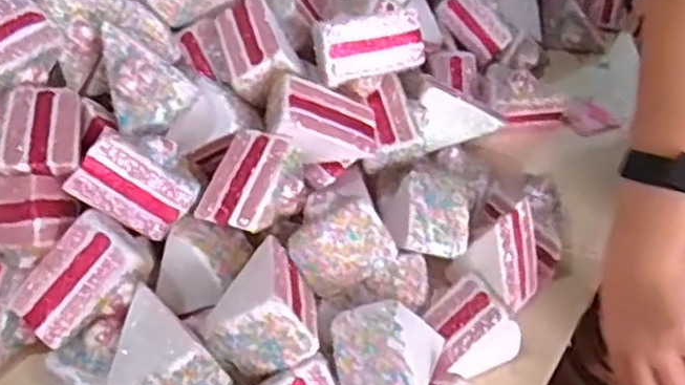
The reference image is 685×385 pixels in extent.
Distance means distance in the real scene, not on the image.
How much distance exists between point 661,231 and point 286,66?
12.71 inches

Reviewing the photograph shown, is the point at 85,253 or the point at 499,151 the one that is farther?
the point at 499,151

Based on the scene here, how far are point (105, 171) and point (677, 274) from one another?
16.79 inches

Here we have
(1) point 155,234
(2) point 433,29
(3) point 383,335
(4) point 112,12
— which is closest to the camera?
(3) point 383,335

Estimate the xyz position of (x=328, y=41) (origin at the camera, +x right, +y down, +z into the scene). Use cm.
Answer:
(-1.2, -12.8, 62.3)

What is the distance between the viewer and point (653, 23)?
58.4 centimetres

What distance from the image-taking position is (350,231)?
0.547 m

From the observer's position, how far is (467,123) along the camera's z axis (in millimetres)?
709

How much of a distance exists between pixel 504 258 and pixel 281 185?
0.193 m

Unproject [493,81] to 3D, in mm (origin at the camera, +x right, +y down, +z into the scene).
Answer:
(171, -127, 849)

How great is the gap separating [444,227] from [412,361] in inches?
5.65

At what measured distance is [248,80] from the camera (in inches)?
24.89

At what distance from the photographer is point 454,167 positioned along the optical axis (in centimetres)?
71.8

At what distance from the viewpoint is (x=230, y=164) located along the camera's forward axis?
582 mm

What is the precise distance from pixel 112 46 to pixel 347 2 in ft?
0.829

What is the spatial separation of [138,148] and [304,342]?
18.4 centimetres

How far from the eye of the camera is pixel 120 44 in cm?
57.8

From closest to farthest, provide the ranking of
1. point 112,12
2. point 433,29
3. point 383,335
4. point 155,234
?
1. point 383,335
2. point 155,234
3. point 112,12
4. point 433,29

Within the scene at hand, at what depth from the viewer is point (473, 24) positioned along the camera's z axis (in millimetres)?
910

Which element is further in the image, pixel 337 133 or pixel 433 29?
pixel 433 29

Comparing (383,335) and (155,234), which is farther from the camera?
(155,234)

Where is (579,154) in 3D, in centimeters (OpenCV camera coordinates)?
(26.7, -4.4, 85.5)

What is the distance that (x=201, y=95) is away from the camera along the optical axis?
617mm
